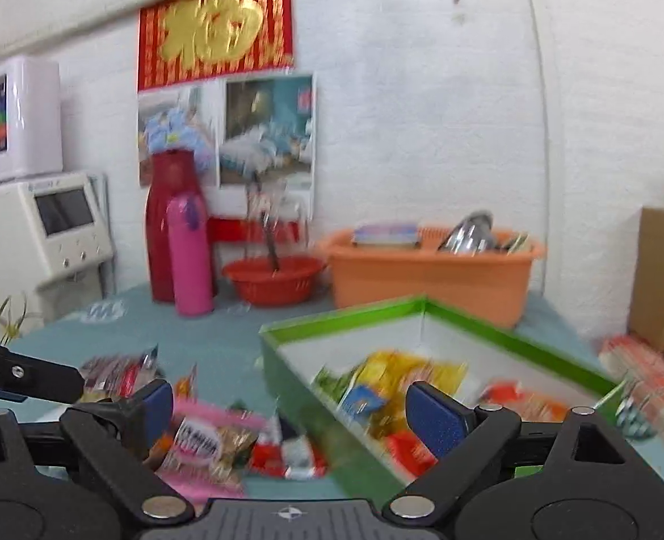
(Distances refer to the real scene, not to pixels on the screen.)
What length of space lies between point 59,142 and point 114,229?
254 millimetres

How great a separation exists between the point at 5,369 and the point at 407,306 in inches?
16.45

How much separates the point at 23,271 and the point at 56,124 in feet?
1.139

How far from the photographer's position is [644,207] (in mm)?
655

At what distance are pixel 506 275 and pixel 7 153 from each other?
3.152ft

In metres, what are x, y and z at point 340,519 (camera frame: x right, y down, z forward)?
(0.002, 0.035, 0.053)

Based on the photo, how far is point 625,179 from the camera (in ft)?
2.185

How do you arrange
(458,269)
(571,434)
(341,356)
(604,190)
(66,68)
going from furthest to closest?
(66,68), (604,190), (458,269), (341,356), (571,434)

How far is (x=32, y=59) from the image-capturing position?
66.2cm

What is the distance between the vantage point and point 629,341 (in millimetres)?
650

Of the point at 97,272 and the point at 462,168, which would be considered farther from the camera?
the point at 97,272

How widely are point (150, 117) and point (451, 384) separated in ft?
2.645

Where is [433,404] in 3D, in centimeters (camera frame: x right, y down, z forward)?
(3.0, 3.8, 11.5)

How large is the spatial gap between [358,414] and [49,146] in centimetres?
88.8

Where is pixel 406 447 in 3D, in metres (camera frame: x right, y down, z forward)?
(0.047, 0.106, 0.236)

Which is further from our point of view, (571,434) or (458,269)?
(458,269)

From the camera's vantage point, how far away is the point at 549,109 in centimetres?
66.9

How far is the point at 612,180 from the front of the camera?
0.674 meters

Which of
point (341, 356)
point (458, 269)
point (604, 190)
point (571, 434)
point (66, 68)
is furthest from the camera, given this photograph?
point (66, 68)

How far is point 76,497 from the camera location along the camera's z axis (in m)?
0.048

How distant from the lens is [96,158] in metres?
0.868

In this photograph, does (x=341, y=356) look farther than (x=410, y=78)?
No

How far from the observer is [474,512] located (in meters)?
0.053
